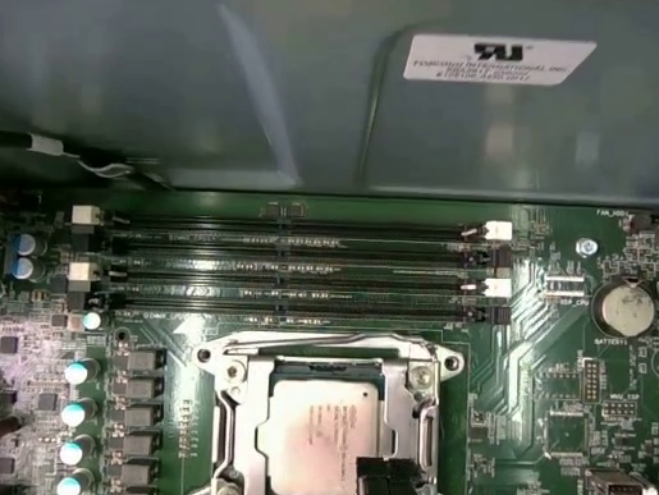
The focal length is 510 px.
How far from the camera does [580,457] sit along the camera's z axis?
0.187 metres

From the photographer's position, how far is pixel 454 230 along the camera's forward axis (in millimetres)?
192

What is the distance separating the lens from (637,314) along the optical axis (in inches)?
7.32

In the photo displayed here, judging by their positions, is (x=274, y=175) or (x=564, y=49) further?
(x=274, y=175)

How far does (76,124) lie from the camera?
14.4 centimetres

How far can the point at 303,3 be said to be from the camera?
7.4 centimetres

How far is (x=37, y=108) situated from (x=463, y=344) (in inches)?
6.20

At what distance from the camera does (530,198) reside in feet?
0.632

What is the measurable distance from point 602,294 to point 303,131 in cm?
13.4

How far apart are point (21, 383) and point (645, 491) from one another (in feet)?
0.768

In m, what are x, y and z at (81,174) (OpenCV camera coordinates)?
(-0.091, -0.027, 0.189)

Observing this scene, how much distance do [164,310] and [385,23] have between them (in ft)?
0.488

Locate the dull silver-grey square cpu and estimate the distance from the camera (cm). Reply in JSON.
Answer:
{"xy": [319, 440], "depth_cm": 18.2}

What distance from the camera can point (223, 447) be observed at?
0.185m

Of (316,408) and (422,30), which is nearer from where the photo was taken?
(422,30)

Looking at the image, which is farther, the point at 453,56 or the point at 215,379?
the point at 215,379

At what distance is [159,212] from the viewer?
199 millimetres

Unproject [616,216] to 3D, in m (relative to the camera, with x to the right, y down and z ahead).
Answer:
(0.114, -0.012, 0.196)
